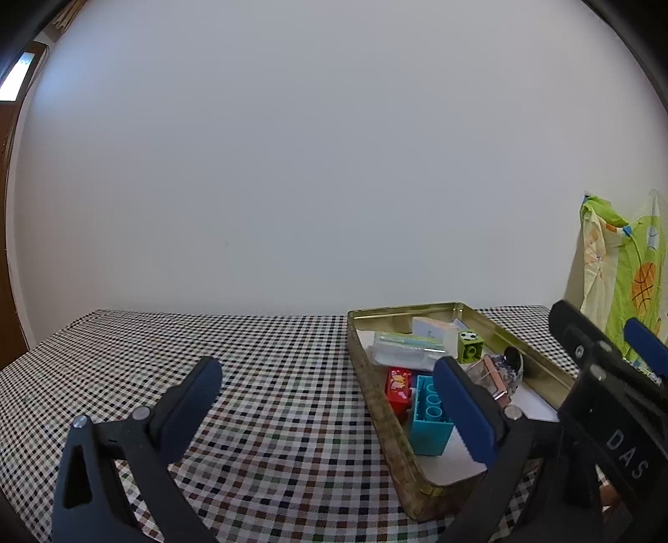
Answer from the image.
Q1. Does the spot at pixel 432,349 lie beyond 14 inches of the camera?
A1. no

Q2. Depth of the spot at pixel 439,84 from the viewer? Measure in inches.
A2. The camera is 13.8 inches from the spot at pixel 439,84.

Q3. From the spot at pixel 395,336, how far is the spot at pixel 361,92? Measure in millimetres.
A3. Best guess: 419 millimetres.

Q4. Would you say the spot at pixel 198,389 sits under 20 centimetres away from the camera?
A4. yes

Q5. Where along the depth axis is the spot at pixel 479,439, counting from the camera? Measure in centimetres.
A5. Roughly 6.0 centimetres from the viewpoint.

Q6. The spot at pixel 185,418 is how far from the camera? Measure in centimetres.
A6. It's about 6.8 centimetres away.

